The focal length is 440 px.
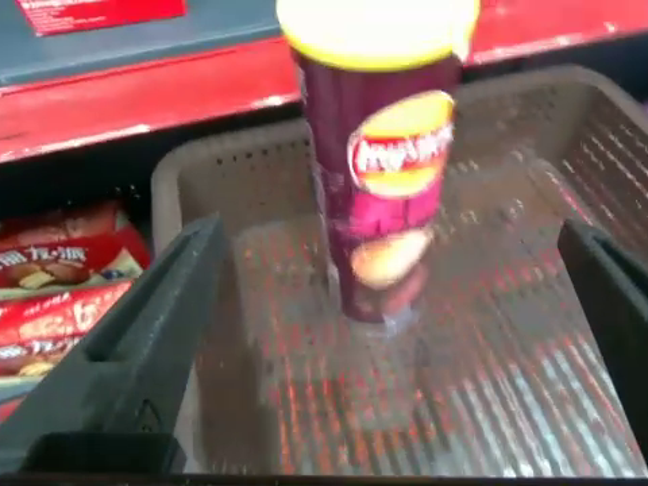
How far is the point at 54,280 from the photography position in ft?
2.083

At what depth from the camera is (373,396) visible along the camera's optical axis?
30.5cm

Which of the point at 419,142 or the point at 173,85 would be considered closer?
the point at 419,142

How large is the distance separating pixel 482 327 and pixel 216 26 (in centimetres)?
26.8

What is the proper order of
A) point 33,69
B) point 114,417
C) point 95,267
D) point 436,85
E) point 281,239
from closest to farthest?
point 114,417 → point 436,85 → point 33,69 → point 281,239 → point 95,267

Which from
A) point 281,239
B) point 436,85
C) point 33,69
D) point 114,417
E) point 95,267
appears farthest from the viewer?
point 95,267

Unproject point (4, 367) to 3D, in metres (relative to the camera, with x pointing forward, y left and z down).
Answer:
(0.548, 0.370, 0.146)

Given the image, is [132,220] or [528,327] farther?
[132,220]

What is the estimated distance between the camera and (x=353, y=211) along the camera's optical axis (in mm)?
208

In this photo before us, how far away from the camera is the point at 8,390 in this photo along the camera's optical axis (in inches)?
23.00

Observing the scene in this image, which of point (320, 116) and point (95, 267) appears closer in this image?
point (320, 116)

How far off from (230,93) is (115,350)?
0.669 ft

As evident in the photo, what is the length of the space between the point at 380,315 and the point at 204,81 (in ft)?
0.592

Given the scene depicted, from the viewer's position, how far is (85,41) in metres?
0.256

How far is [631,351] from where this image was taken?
8.3cm

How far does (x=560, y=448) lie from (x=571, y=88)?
27.4 cm

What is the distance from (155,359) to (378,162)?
12.0 cm

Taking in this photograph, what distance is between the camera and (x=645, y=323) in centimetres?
7.8

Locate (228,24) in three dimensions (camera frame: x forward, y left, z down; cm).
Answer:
(26.2, 5.5, -12.8)

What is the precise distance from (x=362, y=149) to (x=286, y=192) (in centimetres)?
18.5

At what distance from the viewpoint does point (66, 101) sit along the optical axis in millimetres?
245

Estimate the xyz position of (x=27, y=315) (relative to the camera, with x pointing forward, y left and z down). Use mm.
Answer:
(520, 328, 80)

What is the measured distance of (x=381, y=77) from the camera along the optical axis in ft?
0.463
